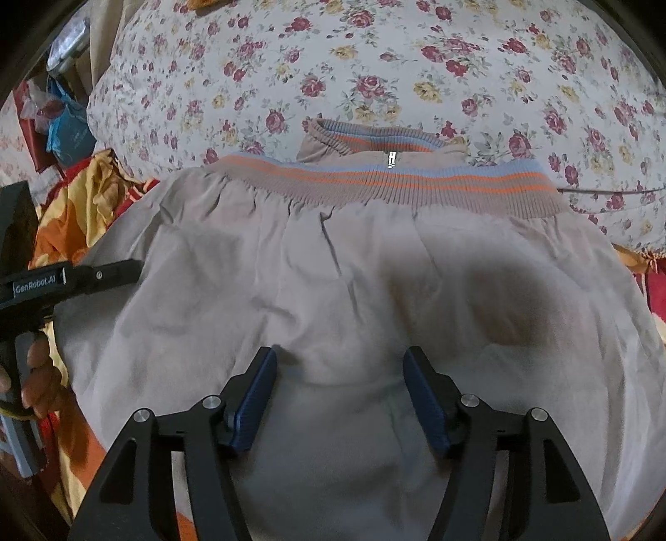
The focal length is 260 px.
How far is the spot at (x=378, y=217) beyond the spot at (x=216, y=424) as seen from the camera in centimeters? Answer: 8.0 cm
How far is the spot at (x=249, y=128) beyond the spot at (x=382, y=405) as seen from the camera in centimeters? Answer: 15.1 cm
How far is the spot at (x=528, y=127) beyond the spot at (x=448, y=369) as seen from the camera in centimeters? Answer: 5.3 cm
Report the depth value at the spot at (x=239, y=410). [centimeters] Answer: 7.2 cm
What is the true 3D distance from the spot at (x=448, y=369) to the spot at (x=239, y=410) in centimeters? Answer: 8.9 cm
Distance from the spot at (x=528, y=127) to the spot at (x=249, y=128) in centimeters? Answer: 30.1 cm
